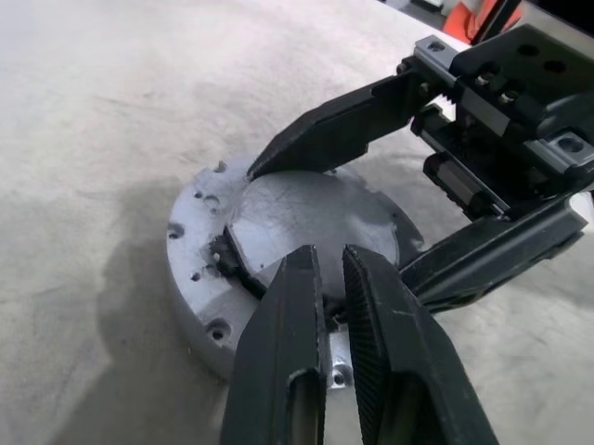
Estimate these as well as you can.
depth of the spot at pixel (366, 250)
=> 9.8 cm
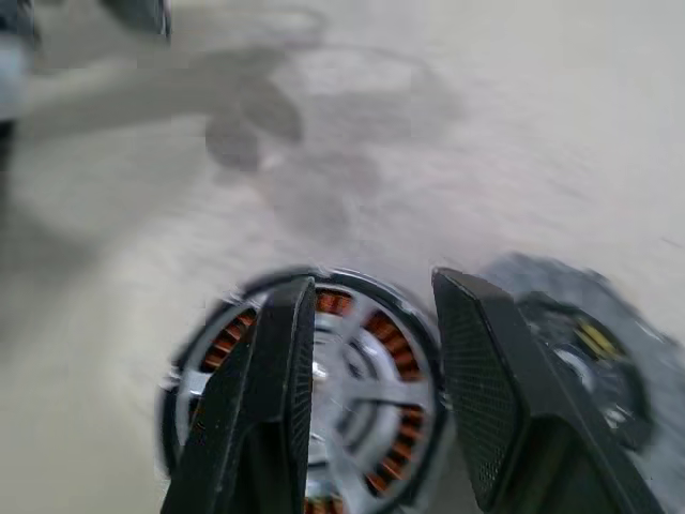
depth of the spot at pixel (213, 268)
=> 19.8 cm
